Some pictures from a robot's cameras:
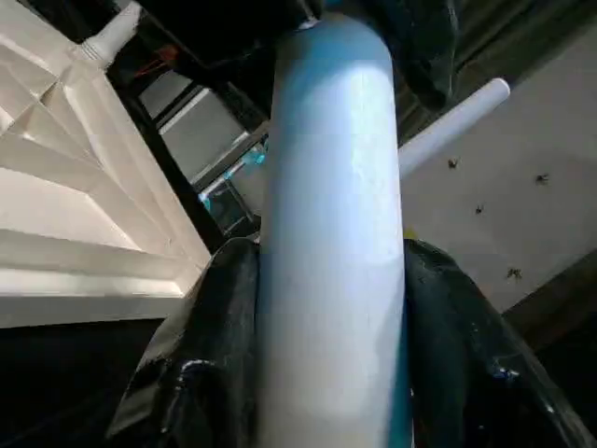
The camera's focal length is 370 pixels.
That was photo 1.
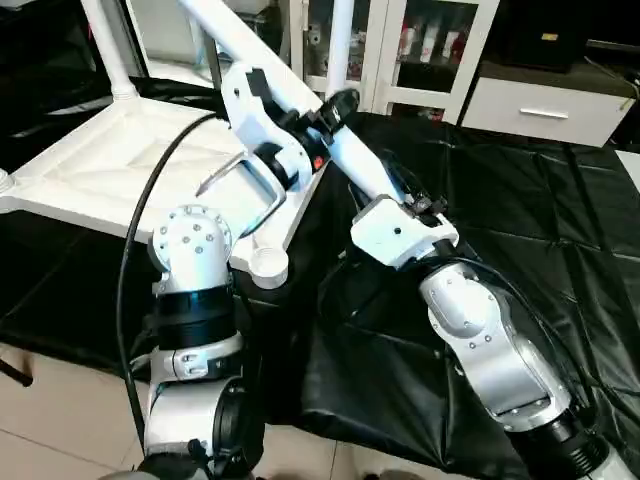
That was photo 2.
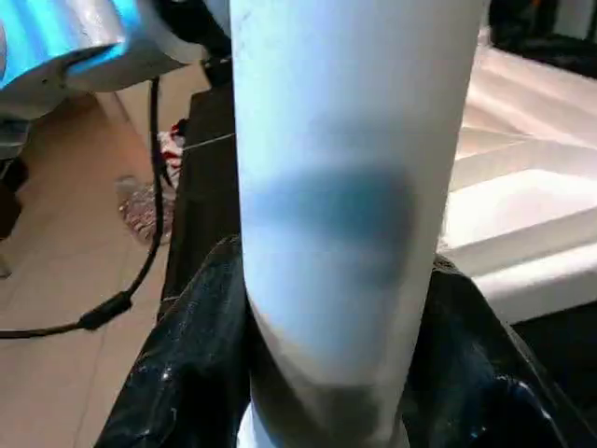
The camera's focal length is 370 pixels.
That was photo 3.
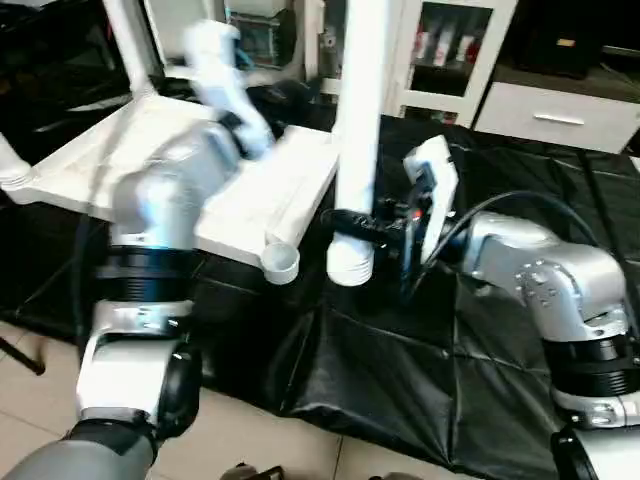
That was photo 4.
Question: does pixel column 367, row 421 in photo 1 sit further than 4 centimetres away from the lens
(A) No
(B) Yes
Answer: (B) Yes

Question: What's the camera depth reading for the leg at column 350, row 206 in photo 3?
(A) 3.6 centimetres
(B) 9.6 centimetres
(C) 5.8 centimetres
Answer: (C) 5.8 centimetres

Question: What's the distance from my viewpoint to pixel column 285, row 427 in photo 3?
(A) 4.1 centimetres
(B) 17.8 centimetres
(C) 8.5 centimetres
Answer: (C) 8.5 centimetres

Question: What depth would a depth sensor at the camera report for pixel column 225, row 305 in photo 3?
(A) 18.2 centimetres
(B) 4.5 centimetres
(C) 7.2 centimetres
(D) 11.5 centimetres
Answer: (C) 7.2 centimetres

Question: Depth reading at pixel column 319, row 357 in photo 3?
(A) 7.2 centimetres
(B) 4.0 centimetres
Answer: (A) 7.2 centimetres

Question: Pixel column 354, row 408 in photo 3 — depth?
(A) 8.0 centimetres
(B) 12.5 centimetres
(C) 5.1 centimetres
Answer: (A) 8.0 centimetres

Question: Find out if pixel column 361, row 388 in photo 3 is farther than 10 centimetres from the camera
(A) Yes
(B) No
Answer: (B) No

